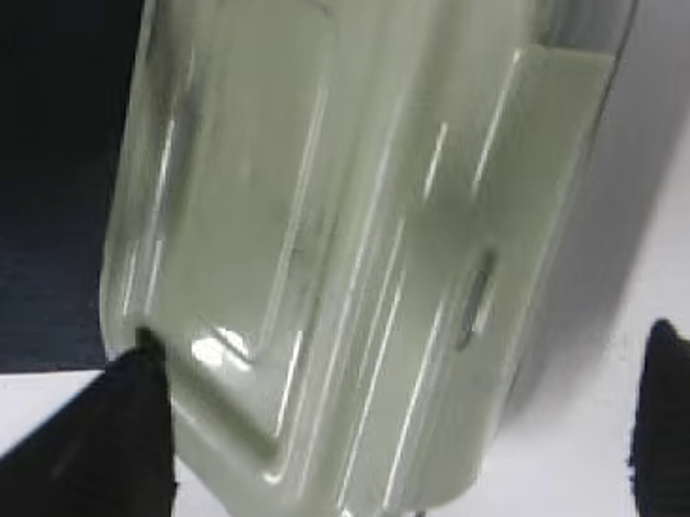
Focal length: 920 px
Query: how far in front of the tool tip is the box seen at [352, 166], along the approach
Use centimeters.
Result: 4.5
